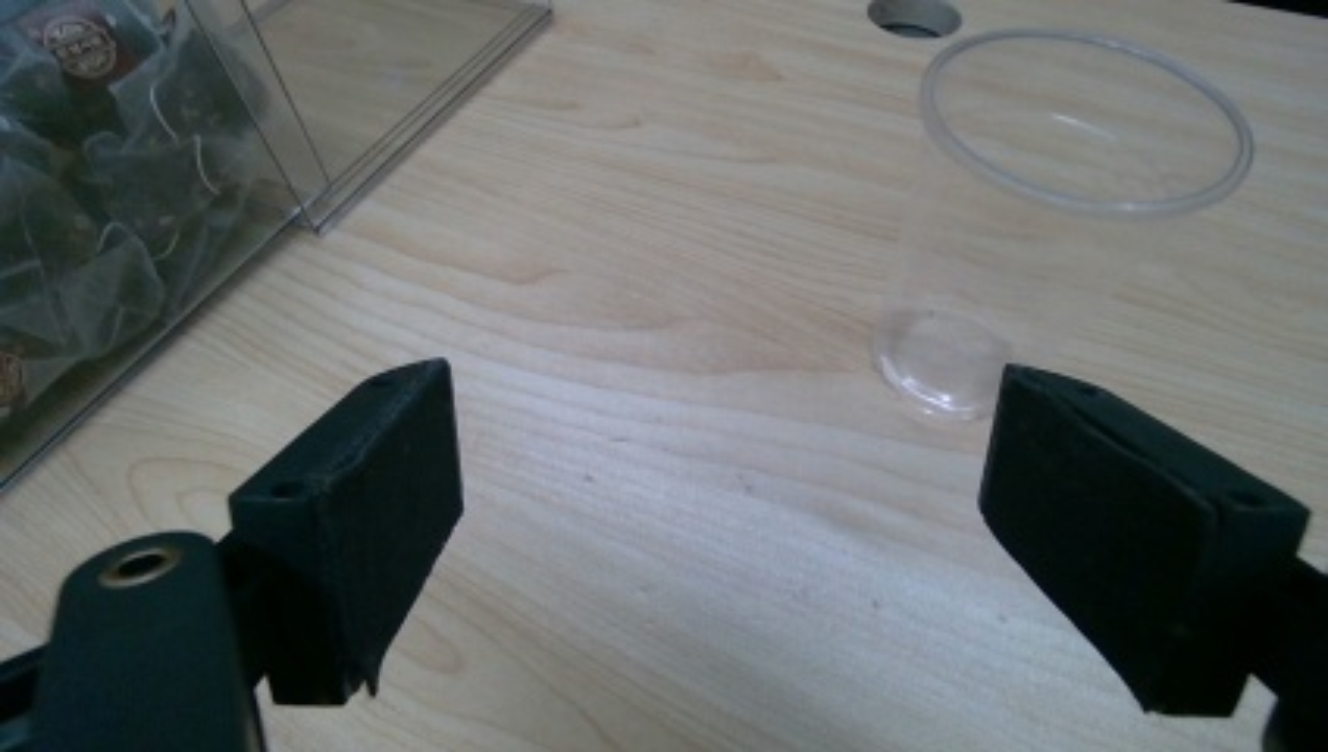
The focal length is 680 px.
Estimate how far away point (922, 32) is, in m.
0.364
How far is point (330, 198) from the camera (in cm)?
26.7
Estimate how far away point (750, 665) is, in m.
0.173
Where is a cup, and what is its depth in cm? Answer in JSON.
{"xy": [1091, 142], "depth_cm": 18.4}
